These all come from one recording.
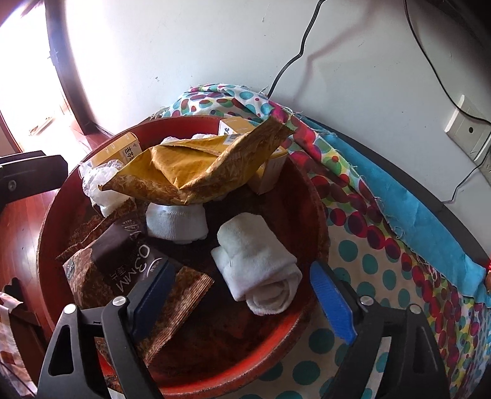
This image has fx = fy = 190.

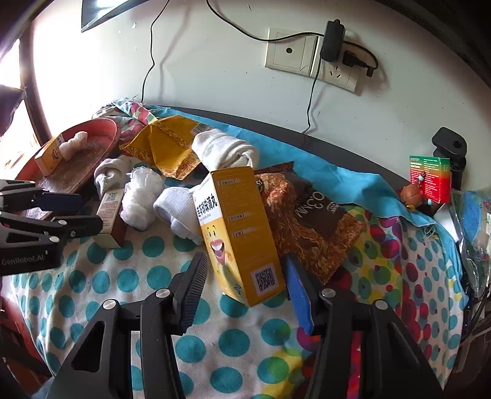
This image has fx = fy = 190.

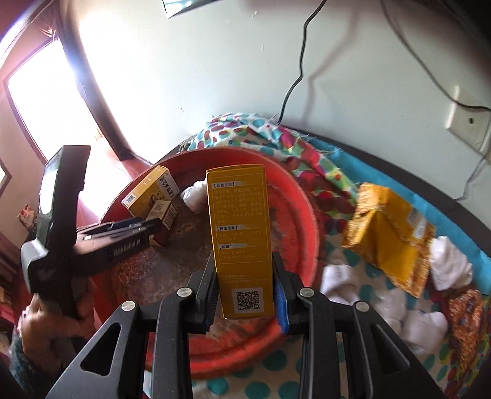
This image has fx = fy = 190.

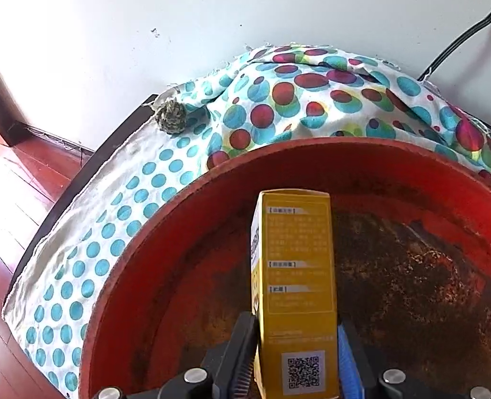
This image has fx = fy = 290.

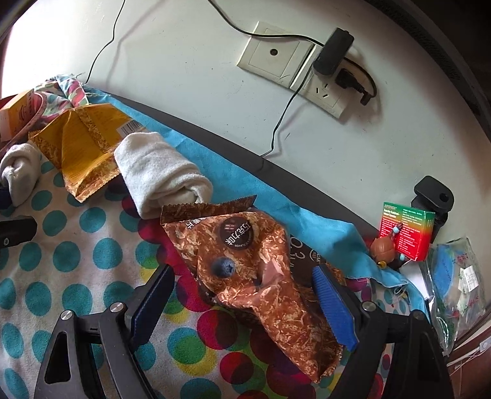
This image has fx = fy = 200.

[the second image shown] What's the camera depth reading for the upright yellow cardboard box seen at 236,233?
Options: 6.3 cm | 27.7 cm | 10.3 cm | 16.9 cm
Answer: 10.3 cm
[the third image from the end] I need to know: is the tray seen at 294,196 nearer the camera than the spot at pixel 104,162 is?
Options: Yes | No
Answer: Yes
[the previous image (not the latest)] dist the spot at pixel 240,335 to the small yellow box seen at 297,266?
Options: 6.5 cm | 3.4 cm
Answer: 3.4 cm
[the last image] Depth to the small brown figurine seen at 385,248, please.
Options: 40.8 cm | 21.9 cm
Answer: 21.9 cm
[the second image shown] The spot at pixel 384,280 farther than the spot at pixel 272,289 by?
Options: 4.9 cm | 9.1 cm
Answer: 4.9 cm
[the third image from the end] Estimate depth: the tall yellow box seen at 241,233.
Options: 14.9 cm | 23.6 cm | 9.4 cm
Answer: 9.4 cm
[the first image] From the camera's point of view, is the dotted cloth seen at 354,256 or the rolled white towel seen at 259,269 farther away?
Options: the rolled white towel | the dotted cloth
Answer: the dotted cloth
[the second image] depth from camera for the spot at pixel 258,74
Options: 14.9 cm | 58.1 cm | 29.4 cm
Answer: 29.4 cm
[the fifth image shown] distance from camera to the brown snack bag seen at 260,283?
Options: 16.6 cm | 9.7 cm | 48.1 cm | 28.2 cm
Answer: 9.7 cm
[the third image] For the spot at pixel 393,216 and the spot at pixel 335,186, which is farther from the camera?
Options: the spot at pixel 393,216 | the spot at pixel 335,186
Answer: the spot at pixel 335,186
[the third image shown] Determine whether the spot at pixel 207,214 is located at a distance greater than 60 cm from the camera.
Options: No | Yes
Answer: No
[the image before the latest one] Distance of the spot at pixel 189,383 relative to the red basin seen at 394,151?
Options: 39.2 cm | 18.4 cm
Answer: 18.4 cm
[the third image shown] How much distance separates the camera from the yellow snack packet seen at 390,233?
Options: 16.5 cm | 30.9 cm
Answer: 16.5 cm
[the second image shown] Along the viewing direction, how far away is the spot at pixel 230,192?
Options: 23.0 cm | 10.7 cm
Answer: 10.7 cm
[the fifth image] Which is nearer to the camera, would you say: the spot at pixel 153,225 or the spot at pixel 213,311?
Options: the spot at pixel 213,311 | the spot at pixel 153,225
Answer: the spot at pixel 213,311
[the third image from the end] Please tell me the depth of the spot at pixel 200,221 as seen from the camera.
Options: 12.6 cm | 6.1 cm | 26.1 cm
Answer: 26.1 cm
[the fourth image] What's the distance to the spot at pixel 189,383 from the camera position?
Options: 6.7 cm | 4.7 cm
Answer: 6.7 cm
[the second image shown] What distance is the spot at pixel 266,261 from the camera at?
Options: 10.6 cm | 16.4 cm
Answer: 10.6 cm
